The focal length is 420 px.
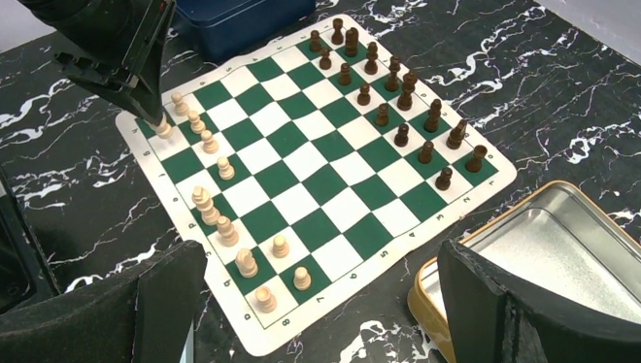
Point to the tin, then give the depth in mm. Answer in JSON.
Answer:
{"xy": [549, 245], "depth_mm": 399}

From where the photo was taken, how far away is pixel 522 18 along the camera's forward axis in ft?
1.927

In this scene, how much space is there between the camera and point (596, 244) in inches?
14.94

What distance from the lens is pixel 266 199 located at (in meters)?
0.439

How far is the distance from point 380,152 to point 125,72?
0.846 feet

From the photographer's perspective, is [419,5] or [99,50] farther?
[419,5]

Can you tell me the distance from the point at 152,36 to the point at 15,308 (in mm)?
276

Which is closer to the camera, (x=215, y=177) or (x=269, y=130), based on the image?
(x=215, y=177)

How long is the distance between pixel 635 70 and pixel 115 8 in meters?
0.599

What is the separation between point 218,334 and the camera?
0.369m

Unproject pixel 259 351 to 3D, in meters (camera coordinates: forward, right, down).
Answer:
(0.358, -0.052, 0.147)

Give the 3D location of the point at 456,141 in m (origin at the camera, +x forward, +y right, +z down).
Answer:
(0.457, 0.150, -0.044)

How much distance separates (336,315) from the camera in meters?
0.374

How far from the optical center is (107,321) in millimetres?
88

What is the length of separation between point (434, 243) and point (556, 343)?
35.0 centimetres

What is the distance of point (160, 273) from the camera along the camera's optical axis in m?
0.114

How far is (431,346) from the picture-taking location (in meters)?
0.356

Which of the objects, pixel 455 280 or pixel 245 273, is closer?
pixel 455 280
